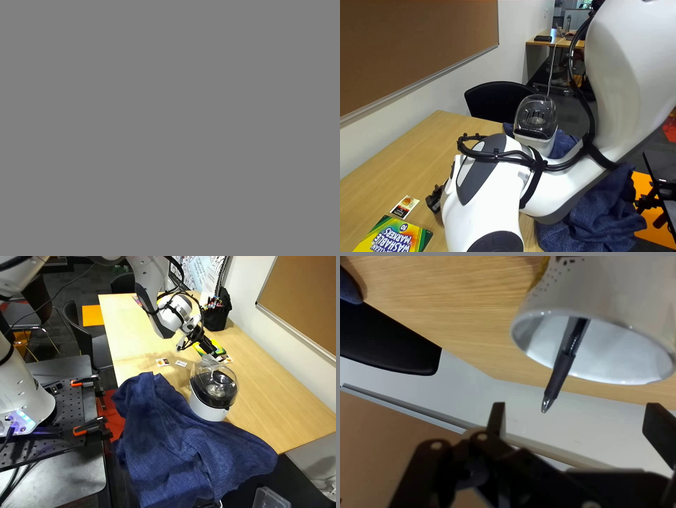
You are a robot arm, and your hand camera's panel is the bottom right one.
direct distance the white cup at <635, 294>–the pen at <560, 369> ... 7.5 centimeters
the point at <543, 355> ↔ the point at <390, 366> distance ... 75.4 centimeters
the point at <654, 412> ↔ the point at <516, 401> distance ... 66.6 centimeters
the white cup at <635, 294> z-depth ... 11.0 centimeters
